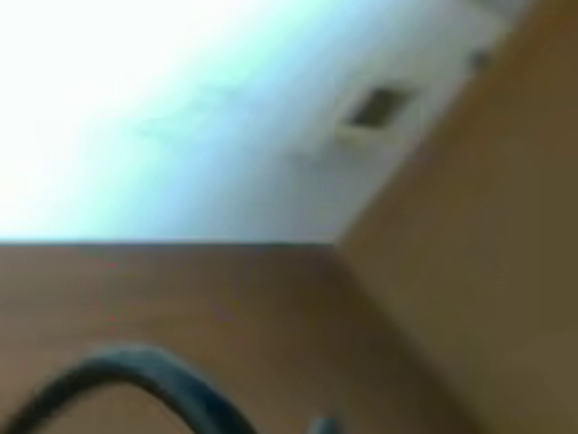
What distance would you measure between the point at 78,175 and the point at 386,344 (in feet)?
1.53

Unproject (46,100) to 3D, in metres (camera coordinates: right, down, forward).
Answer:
(-0.180, -0.085, 0.670)

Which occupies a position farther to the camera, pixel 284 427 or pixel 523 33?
pixel 523 33

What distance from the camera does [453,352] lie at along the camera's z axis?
107.5cm

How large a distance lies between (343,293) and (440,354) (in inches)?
5.72

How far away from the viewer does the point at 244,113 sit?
0.84 m

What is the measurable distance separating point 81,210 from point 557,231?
1.772ft

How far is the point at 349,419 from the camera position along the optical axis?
34.32 inches

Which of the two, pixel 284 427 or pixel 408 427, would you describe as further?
pixel 408 427

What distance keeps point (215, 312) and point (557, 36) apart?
50.7 centimetres

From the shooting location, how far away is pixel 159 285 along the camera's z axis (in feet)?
2.79

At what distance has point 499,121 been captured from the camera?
1048mm

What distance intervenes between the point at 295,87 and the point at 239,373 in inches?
11.02

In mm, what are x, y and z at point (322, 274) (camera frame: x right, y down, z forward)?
(43, 74, 1093)

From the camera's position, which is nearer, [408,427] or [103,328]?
[103,328]

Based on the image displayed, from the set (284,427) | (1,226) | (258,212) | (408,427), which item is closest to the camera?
(1,226)

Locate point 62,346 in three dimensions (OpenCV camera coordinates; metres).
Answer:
(-0.180, 0.105, 0.697)

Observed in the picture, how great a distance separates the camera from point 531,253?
1019 mm

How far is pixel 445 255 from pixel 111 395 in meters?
0.53

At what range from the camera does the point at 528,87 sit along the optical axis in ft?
3.38

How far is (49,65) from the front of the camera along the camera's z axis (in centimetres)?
64.8

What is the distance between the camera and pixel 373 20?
85.9 cm

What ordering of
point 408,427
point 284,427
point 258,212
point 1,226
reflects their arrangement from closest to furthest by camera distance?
point 1,226
point 284,427
point 408,427
point 258,212
